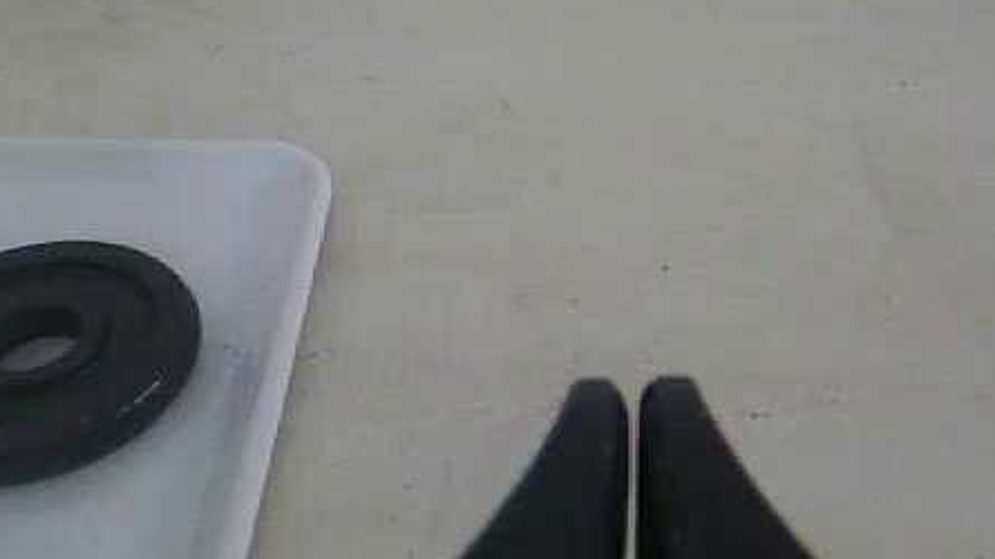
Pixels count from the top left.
please estimate depth for the tray at <206, 408> 33.4cm
Guess how far the black plate at <45, 356> is from the lens. 34.5cm
State the lateral offset of the tray at <206, 408> with respect to the gripper tips. 13.0cm left
